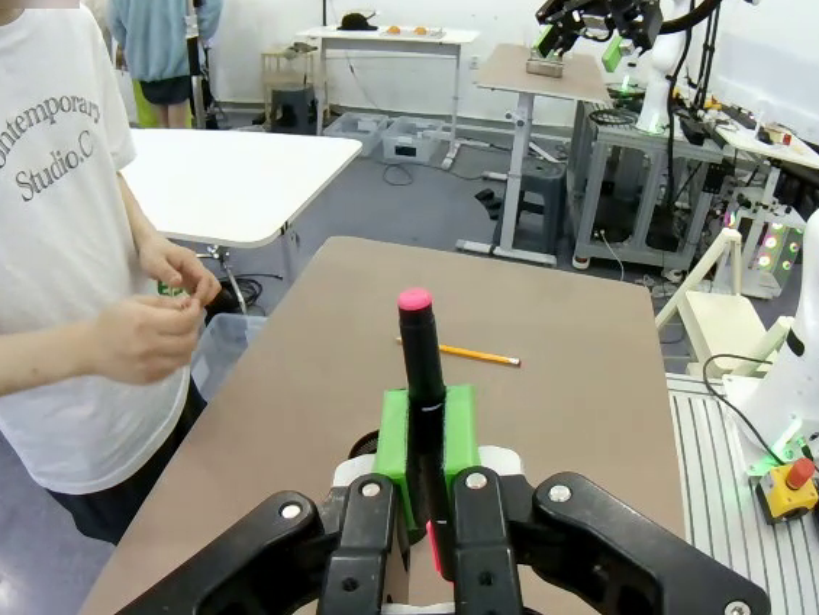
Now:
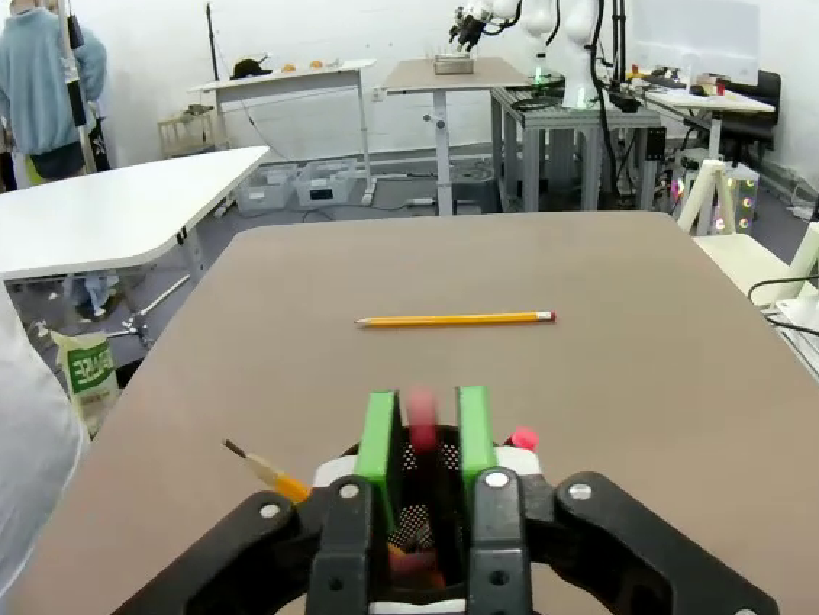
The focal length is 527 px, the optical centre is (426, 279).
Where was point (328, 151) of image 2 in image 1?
[420, 108]
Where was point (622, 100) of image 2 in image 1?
[691, 132]
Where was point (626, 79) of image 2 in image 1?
[705, 107]
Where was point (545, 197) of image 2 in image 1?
[607, 201]
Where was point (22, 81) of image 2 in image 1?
[140, 16]
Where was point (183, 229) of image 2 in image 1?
[285, 223]
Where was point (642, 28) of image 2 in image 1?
[727, 65]
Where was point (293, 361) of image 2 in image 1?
[352, 359]
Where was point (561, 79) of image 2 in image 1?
[644, 93]
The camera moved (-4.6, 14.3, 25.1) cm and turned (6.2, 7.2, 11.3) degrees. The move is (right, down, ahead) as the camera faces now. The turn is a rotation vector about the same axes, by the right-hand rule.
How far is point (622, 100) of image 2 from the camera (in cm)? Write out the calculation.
Same point in image 1: (691, 132)
Lens distortion: too large to triangulate
Depth ~ 209.8 cm
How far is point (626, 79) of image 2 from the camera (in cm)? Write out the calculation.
Same point in image 1: (705, 107)
Lens distortion: too large to triangulate
Depth ~ 249.3 cm
